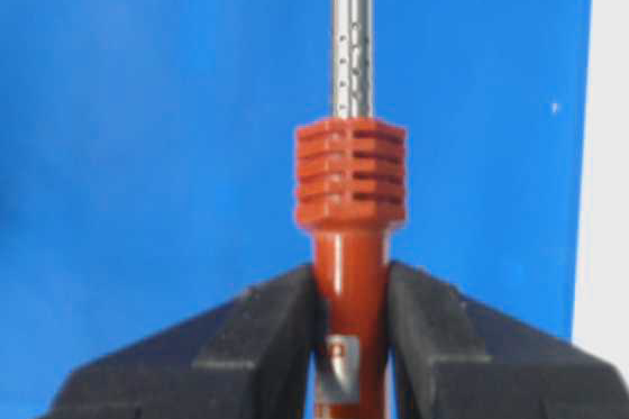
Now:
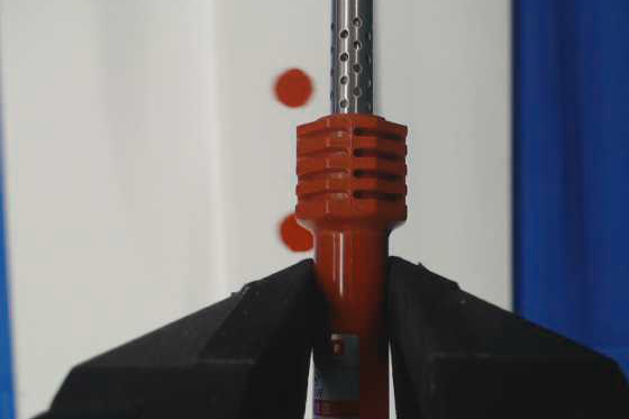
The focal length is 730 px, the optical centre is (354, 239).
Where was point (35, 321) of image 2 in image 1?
[580, 342]
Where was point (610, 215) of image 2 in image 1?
out of view
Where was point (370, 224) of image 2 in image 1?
moved
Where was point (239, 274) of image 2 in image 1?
out of view
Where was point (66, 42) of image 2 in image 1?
out of view
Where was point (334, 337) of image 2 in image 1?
moved
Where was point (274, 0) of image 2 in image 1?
out of view
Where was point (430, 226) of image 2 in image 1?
out of view
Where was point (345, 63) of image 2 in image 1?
moved
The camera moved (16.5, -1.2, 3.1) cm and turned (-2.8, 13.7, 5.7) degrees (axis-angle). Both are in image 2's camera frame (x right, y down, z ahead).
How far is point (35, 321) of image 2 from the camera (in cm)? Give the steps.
Match in image 1: (580, 342)
Lens distortion: small
Without the rotation = (580, 342) rotated by (2.8, -13.7, -5.7) degrees = (405, 289)
Shift in x = 405 - 35 = 370 px
Pixels from centre = 405 - 354 = 51 px
Depth = (focal length · move right - pixels from centre · move ahead) / shift = (730 · 16.5 - 51 · 3.1) / 370 = (12045 - 158.1) / 370 = 11886.9 / 370 = 32.1 cm
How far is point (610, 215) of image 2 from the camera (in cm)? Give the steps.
Match in image 1: out of view, so can't triangulate
Depth ≈ 37.1 cm
